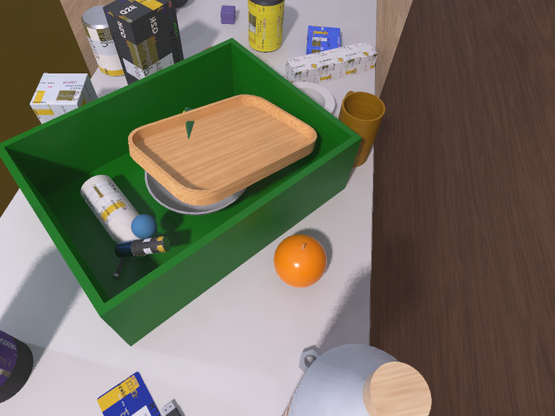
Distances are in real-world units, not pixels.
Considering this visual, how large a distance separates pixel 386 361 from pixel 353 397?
0.040 meters

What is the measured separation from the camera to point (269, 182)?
0.648 meters

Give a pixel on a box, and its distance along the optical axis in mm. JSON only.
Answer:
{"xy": [331, 63], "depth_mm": 771}

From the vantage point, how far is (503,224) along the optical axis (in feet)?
1.378

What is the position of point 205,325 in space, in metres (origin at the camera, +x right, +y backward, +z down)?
(-0.096, -0.515, 0.156)

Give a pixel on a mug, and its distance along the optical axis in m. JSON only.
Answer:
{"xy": [363, 128], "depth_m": 0.601}

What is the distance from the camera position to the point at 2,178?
3.448 ft

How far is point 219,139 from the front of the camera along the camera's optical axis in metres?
0.554

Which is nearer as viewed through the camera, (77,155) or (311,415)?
(311,415)

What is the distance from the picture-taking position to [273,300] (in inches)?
21.25

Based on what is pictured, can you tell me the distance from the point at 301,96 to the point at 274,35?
292 millimetres

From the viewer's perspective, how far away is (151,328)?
50.2cm

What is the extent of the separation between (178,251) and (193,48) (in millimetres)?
495

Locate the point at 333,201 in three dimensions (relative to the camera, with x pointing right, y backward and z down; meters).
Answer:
(0.090, -0.637, -0.010)

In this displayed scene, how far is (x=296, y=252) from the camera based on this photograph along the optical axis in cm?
50.7

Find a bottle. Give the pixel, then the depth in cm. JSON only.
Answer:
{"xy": [111, 207], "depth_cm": 54.6}

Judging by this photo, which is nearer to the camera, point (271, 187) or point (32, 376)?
point (32, 376)

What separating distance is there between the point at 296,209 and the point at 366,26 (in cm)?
58.0

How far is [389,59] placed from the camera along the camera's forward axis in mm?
2121

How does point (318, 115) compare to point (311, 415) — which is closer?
point (311, 415)
